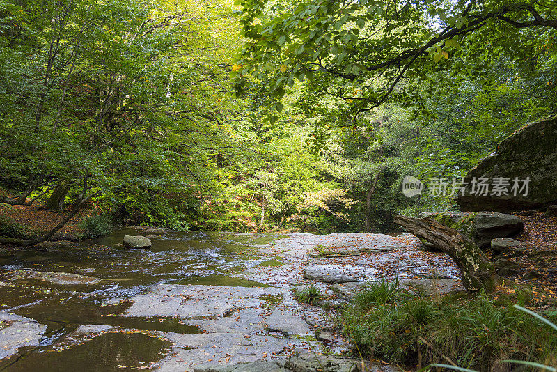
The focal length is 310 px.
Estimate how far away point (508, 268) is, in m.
4.98
